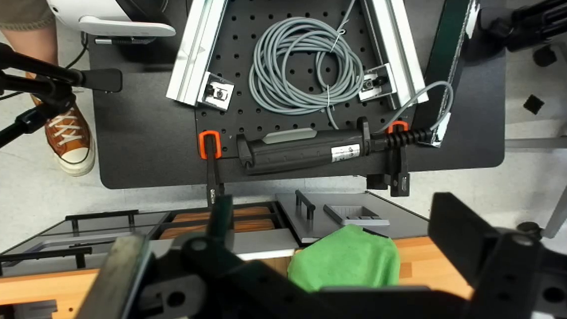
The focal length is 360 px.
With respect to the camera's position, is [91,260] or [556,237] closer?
[91,260]

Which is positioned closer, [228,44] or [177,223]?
[228,44]

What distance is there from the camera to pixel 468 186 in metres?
1.457

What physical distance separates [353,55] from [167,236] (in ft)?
2.045

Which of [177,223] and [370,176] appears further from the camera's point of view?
[177,223]

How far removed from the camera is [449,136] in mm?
642

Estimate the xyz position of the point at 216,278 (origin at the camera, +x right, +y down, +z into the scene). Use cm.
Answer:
(-1.7, 3.1, 9.3)

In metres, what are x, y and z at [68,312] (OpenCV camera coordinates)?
(-0.396, 0.281, 0.652)

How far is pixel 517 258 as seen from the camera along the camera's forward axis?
0.347 ft

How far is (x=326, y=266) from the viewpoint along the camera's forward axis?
26.62 inches

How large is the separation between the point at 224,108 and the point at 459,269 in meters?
0.468

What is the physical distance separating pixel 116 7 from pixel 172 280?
15.42 inches

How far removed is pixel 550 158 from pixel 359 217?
1113 mm

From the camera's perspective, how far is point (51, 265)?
0.682 metres

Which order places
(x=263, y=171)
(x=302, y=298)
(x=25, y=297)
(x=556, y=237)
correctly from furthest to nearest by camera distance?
(x=556, y=237) → (x=25, y=297) → (x=263, y=171) → (x=302, y=298)

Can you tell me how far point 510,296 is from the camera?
0.280 ft

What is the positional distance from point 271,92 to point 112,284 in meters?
0.495

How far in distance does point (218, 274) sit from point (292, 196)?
1.042 metres

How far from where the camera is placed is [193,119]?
1.876 feet

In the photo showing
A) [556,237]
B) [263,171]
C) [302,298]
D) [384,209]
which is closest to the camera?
[302,298]

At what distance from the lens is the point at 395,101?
1.938 ft

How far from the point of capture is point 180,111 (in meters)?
0.569

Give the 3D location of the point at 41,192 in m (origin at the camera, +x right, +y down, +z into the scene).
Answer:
(-0.801, 0.110, 1.181)
